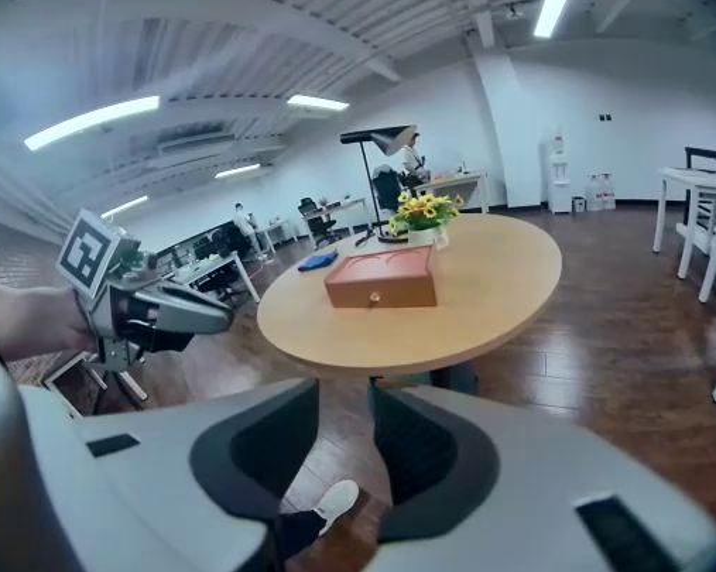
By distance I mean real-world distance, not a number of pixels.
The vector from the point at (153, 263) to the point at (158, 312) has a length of 6.6cm.
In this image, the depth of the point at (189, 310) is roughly 17.6cm.
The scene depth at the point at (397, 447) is 7.6cm.
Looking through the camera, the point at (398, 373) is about 33.8cm away.
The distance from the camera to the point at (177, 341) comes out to 18.1cm.
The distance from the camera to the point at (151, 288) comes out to 17.0cm.
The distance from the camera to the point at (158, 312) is 15.8cm.
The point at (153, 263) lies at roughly 17.8cm from the camera.
